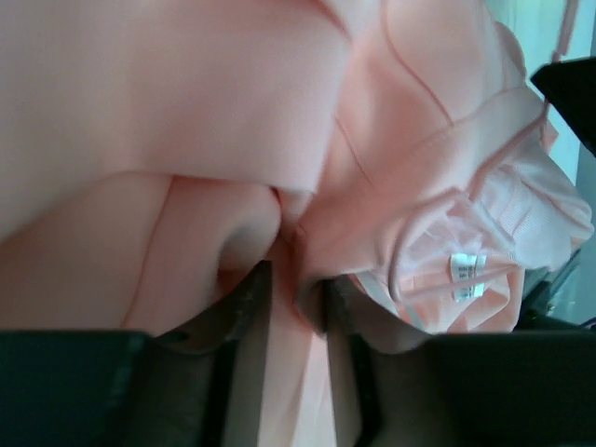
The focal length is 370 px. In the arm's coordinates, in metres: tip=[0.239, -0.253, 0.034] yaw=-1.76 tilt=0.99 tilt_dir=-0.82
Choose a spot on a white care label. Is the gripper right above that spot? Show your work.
White care label: at (467, 267)
Where the gripper would land: (294, 263)
Offset right in the image ≈ 0.111 m
Offset up in the image ≈ -0.020 m
Image right, in the arm's axes = (cos(yaw), sin(yaw)) = (cos(-1.76), sin(-1.76)) = (-0.188, -0.982)
Image up, in the arm's axes = (-sin(yaw), cos(yaw)) = (0.982, -0.188)
Move = offset right * image right + offset up * image up = 0.111 * (-0.188, -0.982) + (-0.020) * (0.982, -0.188) = (-0.041, -0.105) m
Target = tip + move = (0.239, -0.253) + (-0.041, -0.105) = (0.198, -0.358) m
Length of the move = sqrt((-0.041)^2 + (-0.105)^2) = 0.113 m
Lined up (within 0.02 m)? 0.113 >= 0.02, so no
